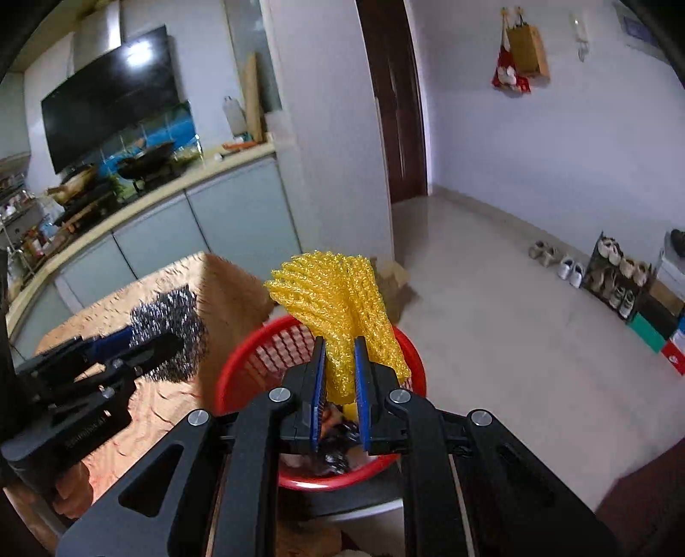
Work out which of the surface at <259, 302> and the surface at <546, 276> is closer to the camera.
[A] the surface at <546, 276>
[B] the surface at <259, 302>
B
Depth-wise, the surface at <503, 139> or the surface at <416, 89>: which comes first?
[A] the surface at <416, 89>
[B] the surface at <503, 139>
B
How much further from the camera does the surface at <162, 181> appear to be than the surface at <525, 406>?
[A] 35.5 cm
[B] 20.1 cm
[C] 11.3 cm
B
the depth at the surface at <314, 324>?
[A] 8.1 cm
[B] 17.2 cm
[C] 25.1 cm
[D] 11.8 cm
D
